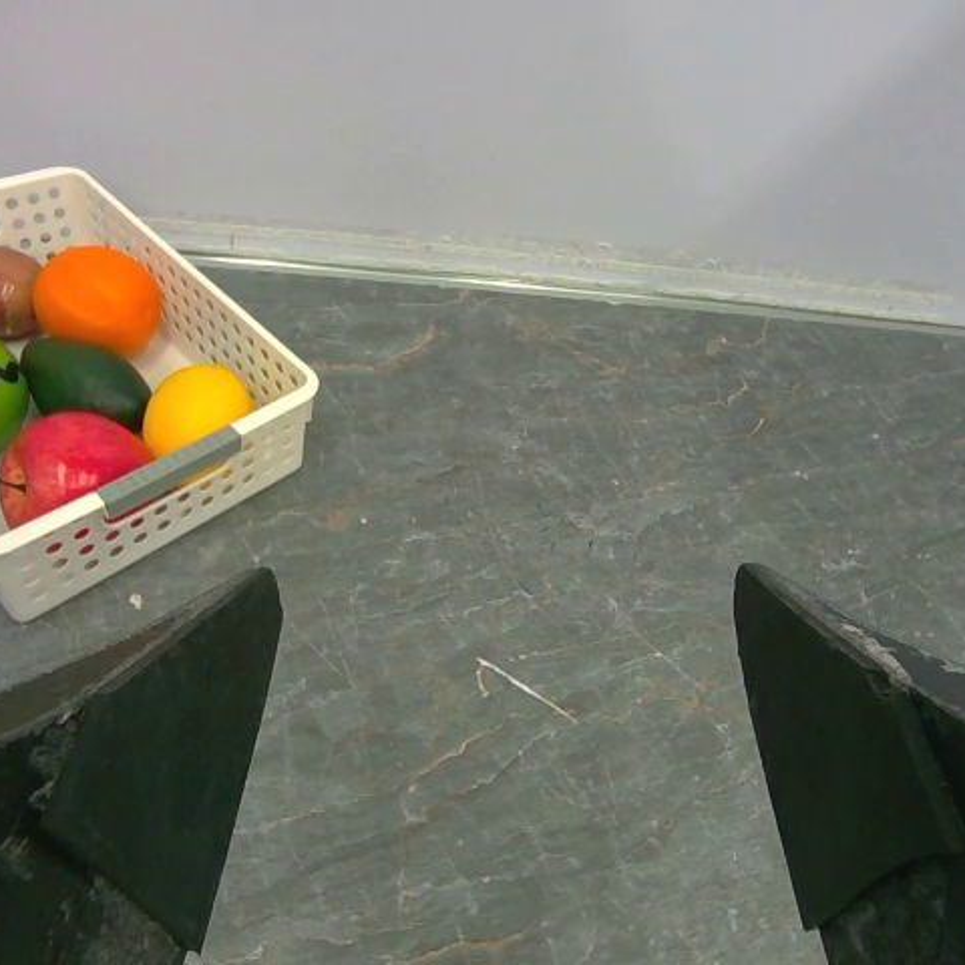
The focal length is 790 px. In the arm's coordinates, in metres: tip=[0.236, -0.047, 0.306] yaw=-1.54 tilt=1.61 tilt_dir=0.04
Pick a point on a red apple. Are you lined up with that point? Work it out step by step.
Red apple: at (67, 453)
Going straight down, the gripper lands at: (385, 939)
Gap right in the image: about -0.198 m
Gap up in the image: about 0.207 m
Image right, in the arm's axes = (cos(yaw), sin(yaw)) = (cos(-1.54), sin(-1.54)) = (0.031, -1.000)
Image up, in the arm's axes = (-sin(yaw), cos(yaw)) = (1.000, 0.031)
Move = gap right * image right + gap up * image up = -0.198 * (0.031, -1.000) + 0.207 * (1.000, 0.031) = (0.201, 0.204) m
Target = tip + move = (0.236, -0.047) + (0.201, 0.204) = (0.437, 0.157) m
Distance to move = sqrt(0.201^2 + 0.204^2) = 0.286 m
Lined up (within 0.02 m)? 0.286 >= 0.02, so no
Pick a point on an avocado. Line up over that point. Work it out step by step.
Avocado: at (75, 376)
Going straight down, the gripper lands at: (385, 939)
Gap right in the image: about -0.223 m
Gap up in the image: about 0.284 m
Image right, in the arm's axes = (cos(yaw), sin(yaw)) = (cos(-1.54), sin(-1.54)) = (0.031, -1.000)
Image up, in the arm's axes = (-sin(yaw), cos(yaw)) = (1.000, 0.031)
Move = gap right * image right + gap up * image up = -0.223 * (0.031, -1.000) + 0.284 * (1.000, 0.031) = (0.277, 0.232) m
Target = tip + move = (0.236, -0.047) + (0.277, 0.232) = (0.513, 0.185) m
Distance to move = sqrt(0.277^2 + 0.232^2) = 0.361 m
Lined up before moving (within 0.02 m)? 0.361 >= 0.02, so no
